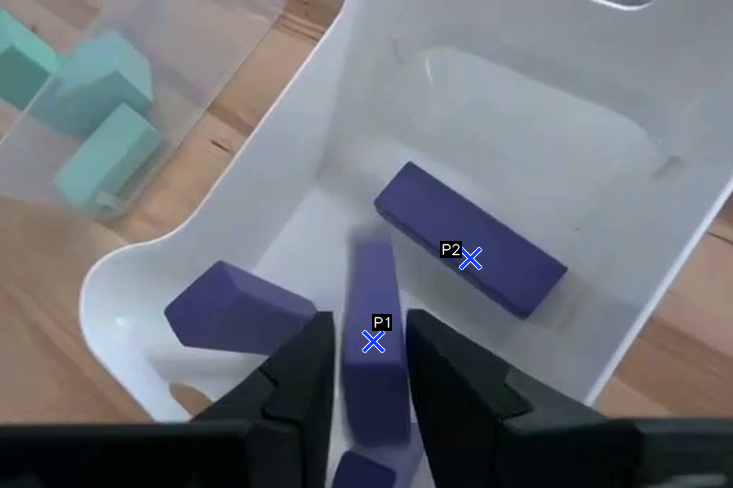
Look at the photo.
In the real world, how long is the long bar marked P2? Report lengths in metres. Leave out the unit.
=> 0.075
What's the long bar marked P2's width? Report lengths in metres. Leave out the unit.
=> 0.026
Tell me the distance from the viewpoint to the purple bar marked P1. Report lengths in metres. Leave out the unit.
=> 0.101
